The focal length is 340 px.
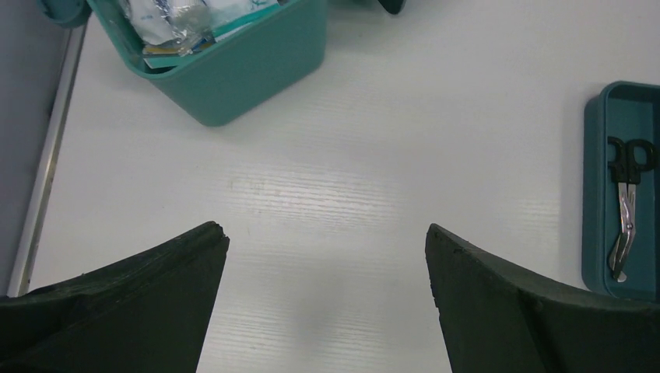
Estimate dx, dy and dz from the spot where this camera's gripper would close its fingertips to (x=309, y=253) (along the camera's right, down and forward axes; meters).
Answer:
(-0.020, 0.044, 0.177)

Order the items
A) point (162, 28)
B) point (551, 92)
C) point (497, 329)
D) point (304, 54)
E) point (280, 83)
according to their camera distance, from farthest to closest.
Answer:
point (551, 92)
point (280, 83)
point (304, 54)
point (162, 28)
point (497, 329)

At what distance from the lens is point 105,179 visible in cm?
33.0

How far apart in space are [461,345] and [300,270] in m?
0.23

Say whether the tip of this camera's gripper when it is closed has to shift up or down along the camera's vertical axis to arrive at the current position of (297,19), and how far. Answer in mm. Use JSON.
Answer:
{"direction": "up", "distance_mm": 144}

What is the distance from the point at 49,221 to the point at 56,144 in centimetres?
8.3

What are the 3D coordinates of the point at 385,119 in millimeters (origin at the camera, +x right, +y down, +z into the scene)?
(52, -73, 346)

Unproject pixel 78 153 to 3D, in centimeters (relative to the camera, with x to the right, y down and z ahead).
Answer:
(-25.5, -3.7, 33.3)

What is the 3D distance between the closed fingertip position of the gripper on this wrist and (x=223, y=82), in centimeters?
17.4

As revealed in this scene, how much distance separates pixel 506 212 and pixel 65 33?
522 millimetres

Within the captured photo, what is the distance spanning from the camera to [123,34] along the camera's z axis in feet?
0.82

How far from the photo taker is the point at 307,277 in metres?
0.32

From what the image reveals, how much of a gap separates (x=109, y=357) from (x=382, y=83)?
33.0cm

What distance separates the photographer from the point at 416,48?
14.07 inches

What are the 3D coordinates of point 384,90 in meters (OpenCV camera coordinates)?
(0.052, -0.104, 0.350)

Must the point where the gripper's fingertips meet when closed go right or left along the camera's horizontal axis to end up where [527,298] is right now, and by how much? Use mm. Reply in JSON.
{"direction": "right", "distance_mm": 45}

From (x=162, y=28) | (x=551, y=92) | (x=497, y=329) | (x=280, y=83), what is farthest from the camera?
(x=551, y=92)

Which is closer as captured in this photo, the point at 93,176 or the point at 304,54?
the point at 304,54

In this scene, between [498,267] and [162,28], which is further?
[162,28]

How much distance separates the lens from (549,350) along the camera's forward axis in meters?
0.06

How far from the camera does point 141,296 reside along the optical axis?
3.38 inches

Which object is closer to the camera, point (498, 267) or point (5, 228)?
point (498, 267)

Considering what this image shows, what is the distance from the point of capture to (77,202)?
1.073 feet

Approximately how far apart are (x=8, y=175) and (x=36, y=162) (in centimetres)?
3.1

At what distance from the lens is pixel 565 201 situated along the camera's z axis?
1.115 ft

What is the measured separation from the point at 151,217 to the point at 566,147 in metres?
0.42

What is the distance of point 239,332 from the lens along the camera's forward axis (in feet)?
1.03
